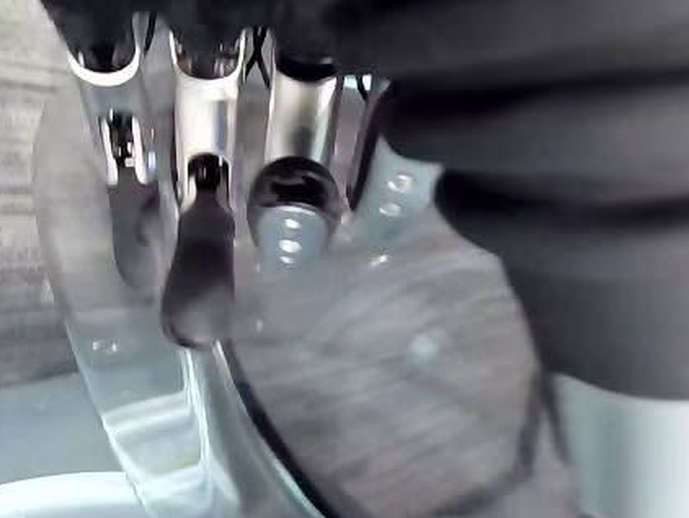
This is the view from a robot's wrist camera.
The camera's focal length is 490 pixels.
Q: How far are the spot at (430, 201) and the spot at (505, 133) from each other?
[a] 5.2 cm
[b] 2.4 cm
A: a
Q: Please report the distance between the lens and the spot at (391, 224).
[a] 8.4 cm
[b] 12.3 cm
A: b
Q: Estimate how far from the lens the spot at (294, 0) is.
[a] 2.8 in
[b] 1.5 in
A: a
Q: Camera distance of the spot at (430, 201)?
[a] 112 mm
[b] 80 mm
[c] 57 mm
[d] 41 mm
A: a
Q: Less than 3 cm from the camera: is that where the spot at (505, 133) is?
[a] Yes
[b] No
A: b
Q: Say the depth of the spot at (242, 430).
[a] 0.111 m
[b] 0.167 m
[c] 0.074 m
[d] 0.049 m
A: b
